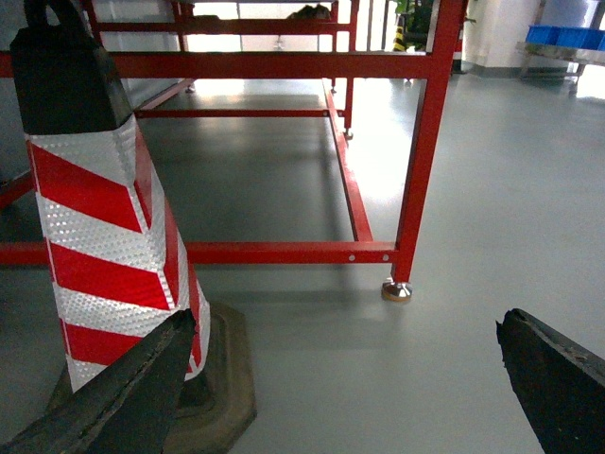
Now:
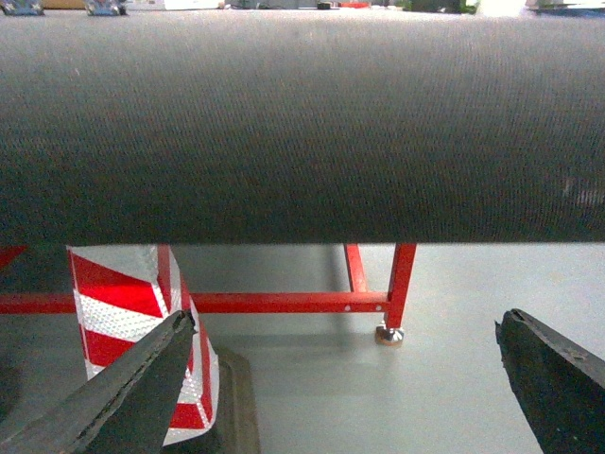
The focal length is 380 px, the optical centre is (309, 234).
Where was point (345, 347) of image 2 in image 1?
[349, 303]
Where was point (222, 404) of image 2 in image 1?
[213, 354]
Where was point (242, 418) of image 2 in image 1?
[235, 369]
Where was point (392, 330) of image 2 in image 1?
[400, 285]
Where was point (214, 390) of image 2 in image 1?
[203, 335]
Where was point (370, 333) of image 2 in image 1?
[376, 289]
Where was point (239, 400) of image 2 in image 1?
[232, 351]
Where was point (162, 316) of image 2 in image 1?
[142, 232]
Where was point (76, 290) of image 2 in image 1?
[42, 195]
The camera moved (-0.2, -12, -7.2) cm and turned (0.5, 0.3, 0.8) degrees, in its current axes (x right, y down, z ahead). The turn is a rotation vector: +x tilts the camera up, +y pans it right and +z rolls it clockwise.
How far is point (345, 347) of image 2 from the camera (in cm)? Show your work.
Same point in image 1: (349, 303)
Lens distortion: small
Corrected for the turn = (349, 303) rotated by (-0.5, -0.3, -0.8) degrees = (348, 306)
Shift in y = 306 − 347 = -41 px
Pixels from centre = 306 − 234 = 72 px
Depth = (focal length × move down − pixels from centre × move ahead) ÷ shift = (380 × (-12) − 72 × (-7.2)) ÷ (-41) = (-4560 − (-518.4)) ÷ (-41) = -4041.6 ÷ (-41) = 98.6 cm
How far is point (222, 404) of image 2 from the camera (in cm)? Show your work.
Same point in image 1: (213, 354)
Lens distortion: small
Corrected for the turn = (213, 354) rotated by (-0.5, -0.3, -0.8) degrees = (212, 359)
Shift in y = 359 − 404 = -45 px
Pixels from centre = 359 − 234 = 125 px
Depth = (focal length × move down − pixels from centre × move ahead) ÷ shift = (380 × (-12) − 125 × (-7.2)) ÷ (-45) = (-4560 − (-900)) ÷ (-45) = -3660 ÷ (-45) = 81.3 cm
